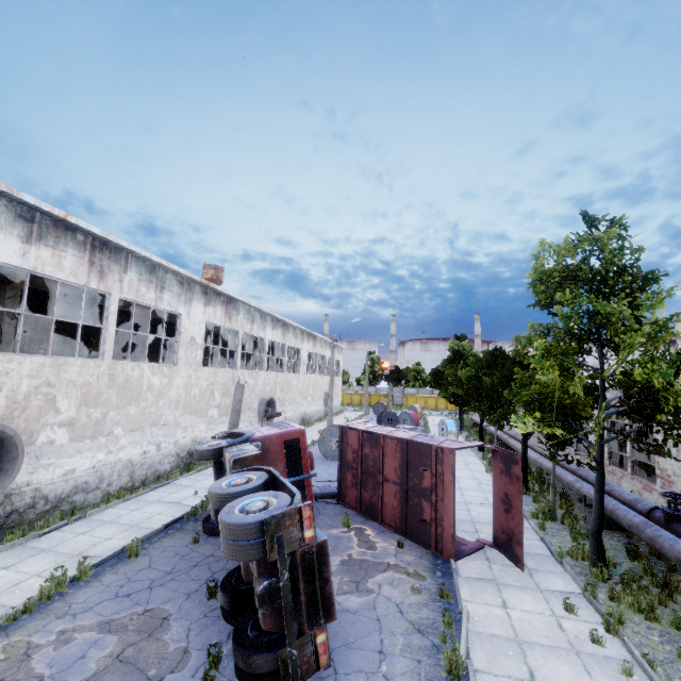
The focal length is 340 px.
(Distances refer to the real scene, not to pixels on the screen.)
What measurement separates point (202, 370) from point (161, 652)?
14.1 metres

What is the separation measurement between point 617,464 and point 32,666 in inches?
1141

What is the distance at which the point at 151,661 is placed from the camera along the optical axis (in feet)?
19.5

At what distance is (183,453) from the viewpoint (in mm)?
17469

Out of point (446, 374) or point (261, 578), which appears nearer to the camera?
point (261, 578)

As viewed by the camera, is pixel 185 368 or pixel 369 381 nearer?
pixel 185 368

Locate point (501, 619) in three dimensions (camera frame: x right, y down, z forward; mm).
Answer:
(3464, 6002, 7316)

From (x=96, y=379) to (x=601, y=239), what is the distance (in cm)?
1684

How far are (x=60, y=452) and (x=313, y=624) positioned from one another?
35.1 feet

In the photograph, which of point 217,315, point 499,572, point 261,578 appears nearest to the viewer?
point 261,578

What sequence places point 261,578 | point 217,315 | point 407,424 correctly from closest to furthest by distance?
point 261,578, point 217,315, point 407,424

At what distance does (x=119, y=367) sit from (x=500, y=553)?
49.5 feet

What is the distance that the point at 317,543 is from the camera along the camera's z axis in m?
5.88

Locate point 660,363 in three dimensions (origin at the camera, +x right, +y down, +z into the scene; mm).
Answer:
(8496, 608, 9047)

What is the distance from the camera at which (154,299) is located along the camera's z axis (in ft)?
50.8

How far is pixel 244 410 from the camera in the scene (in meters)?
23.5

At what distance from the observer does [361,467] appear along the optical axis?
42.2 feet

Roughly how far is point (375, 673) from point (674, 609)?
6706 millimetres

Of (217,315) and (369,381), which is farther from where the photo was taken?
(369,381)

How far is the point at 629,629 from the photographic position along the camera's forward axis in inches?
282

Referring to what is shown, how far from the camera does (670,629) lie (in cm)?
721

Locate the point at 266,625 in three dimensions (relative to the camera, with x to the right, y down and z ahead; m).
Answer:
(-1.27, 4.89, 5.86)

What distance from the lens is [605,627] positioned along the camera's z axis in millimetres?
7043
